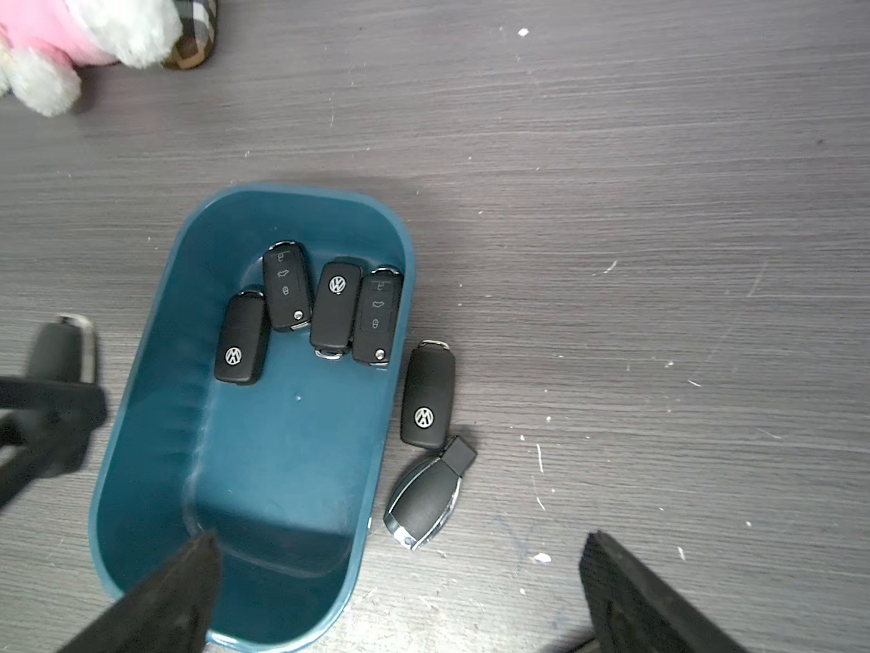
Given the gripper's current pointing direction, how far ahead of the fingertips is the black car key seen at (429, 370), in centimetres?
15.7

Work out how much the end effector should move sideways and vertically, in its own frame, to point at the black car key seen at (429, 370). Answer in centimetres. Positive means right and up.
(0.9, -4.6)

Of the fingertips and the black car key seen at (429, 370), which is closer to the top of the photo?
the black car key seen at (429, 370)

